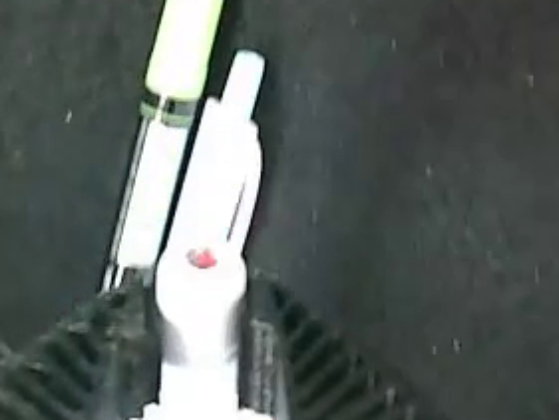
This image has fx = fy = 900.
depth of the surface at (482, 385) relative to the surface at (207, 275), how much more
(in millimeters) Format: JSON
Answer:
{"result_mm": 72}
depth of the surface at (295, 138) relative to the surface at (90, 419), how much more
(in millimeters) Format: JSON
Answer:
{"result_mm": 71}
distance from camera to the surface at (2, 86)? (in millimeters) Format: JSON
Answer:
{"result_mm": 170}
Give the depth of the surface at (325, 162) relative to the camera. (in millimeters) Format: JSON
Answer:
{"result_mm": 176}
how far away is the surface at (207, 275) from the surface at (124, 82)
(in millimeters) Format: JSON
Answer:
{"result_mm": 59}
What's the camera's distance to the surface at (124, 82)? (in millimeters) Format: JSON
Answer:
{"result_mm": 169}
